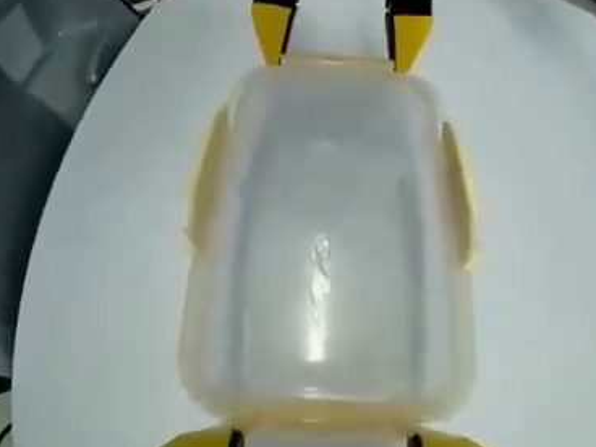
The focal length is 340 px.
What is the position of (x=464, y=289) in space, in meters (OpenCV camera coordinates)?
(0.100, 0.037, 0.187)

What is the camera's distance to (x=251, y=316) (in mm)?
179

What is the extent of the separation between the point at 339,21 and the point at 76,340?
37.0cm

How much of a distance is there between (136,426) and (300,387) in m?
0.104

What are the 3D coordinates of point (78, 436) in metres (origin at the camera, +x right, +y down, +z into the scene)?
(-0.145, 0.127, 0.155)

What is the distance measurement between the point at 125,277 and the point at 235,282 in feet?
0.258

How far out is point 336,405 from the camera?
0.484 ft

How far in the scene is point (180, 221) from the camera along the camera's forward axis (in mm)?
218

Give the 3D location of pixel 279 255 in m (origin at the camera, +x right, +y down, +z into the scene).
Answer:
(-0.011, 0.018, 0.194)

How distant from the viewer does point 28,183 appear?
0.287 meters

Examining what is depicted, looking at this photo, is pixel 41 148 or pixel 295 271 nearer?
pixel 295 271

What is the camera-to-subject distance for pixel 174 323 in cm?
18.7

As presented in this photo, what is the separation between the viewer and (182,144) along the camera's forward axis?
0.248 metres

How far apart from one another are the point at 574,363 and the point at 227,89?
0.337 m

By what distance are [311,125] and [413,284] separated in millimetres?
126

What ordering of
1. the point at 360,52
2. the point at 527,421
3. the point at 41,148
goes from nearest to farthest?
the point at 527,421 < the point at 360,52 < the point at 41,148

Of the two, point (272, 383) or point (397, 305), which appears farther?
point (397, 305)

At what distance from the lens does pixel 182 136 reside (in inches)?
9.92

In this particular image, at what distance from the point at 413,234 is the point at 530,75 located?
27.2 centimetres

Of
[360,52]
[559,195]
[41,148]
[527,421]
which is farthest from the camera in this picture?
[41,148]

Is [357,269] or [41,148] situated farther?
[41,148]

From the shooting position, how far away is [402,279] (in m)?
0.184

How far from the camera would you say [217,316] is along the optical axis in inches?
7.17
